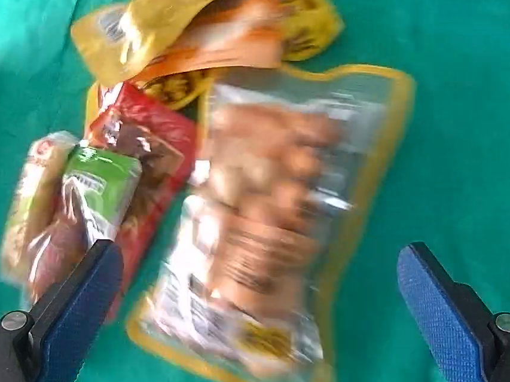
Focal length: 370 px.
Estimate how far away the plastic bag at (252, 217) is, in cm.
15.3
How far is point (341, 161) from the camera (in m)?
0.141
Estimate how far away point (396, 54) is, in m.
0.175
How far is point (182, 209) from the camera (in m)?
0.174
